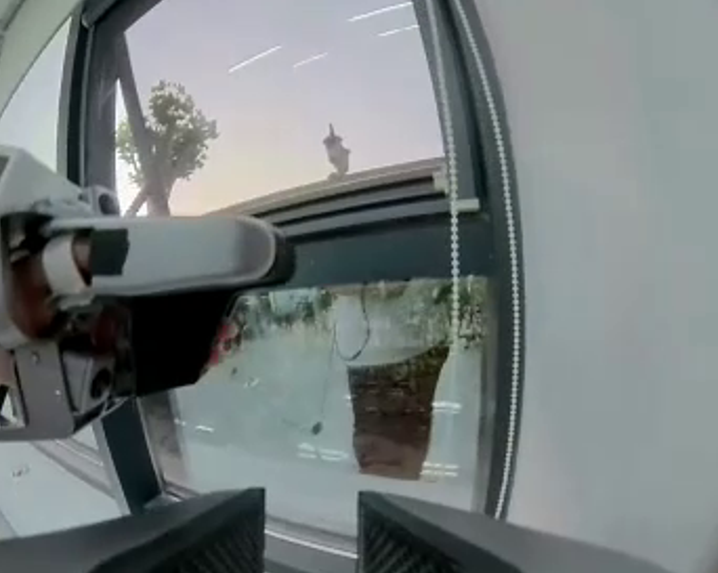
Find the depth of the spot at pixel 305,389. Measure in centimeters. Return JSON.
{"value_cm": 55}
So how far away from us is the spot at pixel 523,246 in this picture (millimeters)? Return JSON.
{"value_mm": 329}
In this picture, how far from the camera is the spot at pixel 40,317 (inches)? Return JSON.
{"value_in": 4}
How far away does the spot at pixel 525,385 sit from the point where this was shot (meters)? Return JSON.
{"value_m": 0.33}
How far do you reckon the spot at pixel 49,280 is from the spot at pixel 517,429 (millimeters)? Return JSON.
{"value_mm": 440}
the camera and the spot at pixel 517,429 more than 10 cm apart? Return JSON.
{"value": true}
